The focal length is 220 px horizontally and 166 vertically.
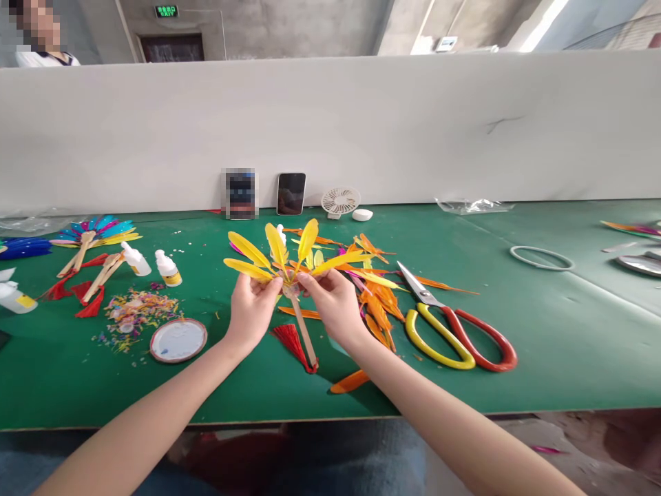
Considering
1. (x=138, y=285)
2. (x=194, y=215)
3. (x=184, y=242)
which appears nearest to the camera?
(x=138, y=285)

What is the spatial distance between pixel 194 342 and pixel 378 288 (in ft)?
1.025

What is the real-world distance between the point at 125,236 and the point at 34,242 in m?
0.223

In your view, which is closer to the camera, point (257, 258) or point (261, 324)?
point (261, 324)

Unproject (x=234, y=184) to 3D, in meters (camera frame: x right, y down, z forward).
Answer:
(-0.244, -0.228, 0.552)

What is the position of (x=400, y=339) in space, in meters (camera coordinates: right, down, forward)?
(0.089, 0.166, 0.359)

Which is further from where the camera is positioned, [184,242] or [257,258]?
[184,242]

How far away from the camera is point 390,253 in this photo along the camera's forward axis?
0.554 meters

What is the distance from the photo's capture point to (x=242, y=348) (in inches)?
8.62

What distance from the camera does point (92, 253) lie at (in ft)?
1.160

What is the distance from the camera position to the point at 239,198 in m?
0.569

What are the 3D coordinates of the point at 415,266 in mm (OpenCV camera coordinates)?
(156, 49, 533)

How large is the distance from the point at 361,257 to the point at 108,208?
2.321ft

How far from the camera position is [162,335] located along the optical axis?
25.2 centimetres

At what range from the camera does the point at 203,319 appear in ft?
0.964

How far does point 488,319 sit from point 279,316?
306mm

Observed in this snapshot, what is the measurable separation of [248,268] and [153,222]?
46.0cm

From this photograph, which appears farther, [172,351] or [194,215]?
[194,215]

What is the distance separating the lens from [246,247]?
0.284m

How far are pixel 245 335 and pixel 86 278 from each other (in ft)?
1.226

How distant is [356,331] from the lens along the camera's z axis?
259 mm

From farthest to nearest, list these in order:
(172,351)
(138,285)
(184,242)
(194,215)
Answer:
(194,215) > (184,242) > (138,285) > (172,351)

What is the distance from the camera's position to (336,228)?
631 mm
